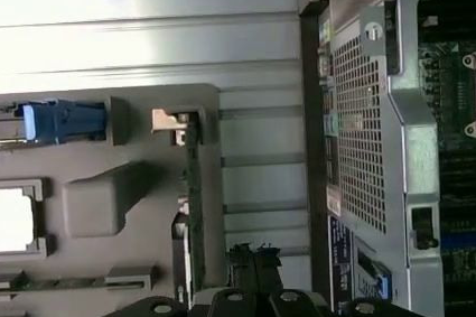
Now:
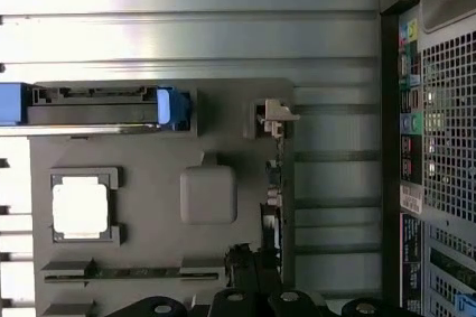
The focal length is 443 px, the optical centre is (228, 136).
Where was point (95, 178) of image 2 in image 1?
[20, 190]
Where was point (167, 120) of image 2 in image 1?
[33, 136]
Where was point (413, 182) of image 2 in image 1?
[334, 183]
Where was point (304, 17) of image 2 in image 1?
[225, 21]
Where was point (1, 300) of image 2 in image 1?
out of view
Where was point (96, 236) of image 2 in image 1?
[23, 249]
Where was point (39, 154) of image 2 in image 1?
out of view
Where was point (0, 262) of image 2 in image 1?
out of view
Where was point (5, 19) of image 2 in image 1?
out of view
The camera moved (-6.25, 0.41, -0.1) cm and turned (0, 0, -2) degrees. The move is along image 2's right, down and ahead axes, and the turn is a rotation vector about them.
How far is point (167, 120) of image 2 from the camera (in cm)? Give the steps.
Same point in image 1: (33, 136)
Lens distortion: small
With the camera's turn undone = (33, 136) rotated by (0, 0, 2) degrees = (33, 129)
Parallax in x = 33 - 167 = -134 px
Pixels from centre = 33 - 228 = -195 px
Depth = (focal length * move right - pixels from centre * move ahead) / parallax = (443 * (-6.25) - (-195) * (-0.1)) / (-134) = (-2768.75 - 19.5) / (-134) = -2788.25 / (-134) = 20.8 cm
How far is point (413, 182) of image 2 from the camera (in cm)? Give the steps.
Same point in image 1: (334, 183)
Lens distortion: small
With the camera's turn undone = (334, 183) rotated by (0, 0, 2) degrees = (332, 187)
Parallax in x = 332 - 413 = -81 px
Pixels from centre = 332 - 228 = 104 px
Depth = (focal length * move right - pixels from centre * move ahead) / parallax = (443 * (-6.25) - 104 * (-0.1)) / (-81) = (-2768.75 - (-10.4)) / (-81) = -2758.35 / (-81) = 34.1 cm
